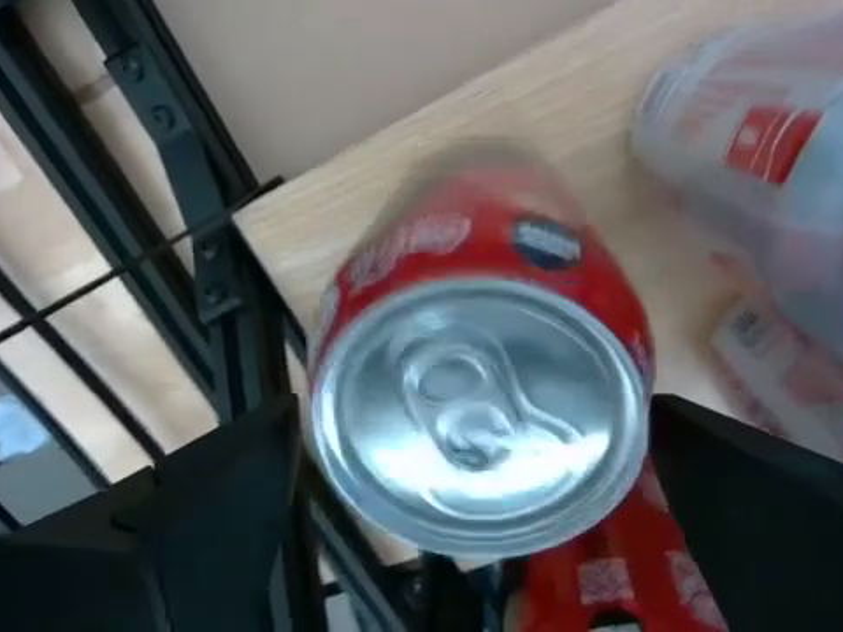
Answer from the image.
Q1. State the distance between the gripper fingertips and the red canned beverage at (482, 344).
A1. around 3 cm

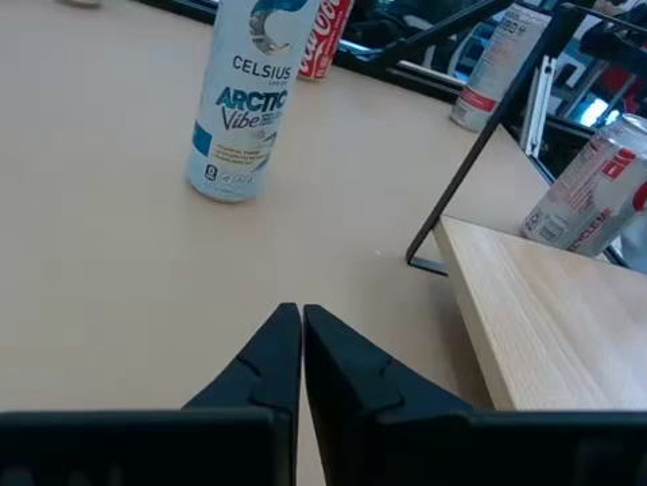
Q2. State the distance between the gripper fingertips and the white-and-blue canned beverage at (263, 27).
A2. around 21 cm

